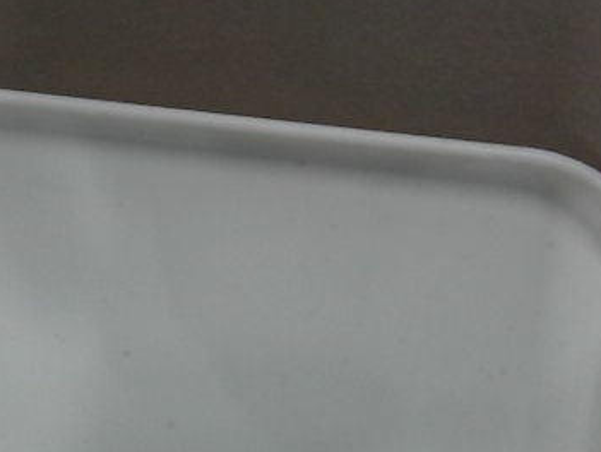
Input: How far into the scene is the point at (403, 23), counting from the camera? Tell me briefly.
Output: Roughly 18.0 centimeters.
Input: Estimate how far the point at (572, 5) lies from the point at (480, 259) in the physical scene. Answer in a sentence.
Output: I'd say 6.0 centimeters.
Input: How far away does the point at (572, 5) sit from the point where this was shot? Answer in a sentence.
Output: It's 17.4 centimeters away.
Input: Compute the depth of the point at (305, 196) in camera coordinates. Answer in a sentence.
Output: It's roughly 18.9 centimeters from the lens.
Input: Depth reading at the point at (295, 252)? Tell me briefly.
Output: 19.2 centimeters or so.
